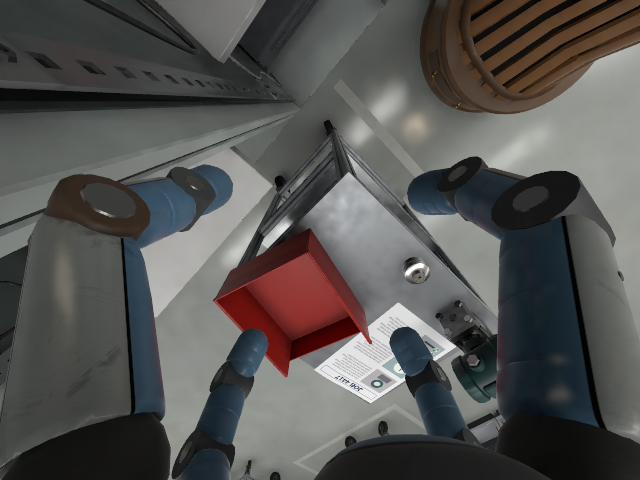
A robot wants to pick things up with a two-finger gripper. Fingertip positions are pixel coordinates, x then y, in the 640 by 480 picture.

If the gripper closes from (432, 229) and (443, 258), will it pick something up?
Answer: No

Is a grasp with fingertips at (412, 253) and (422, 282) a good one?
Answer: Yes

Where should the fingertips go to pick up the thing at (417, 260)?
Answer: [[399, 276], [431, 261]]

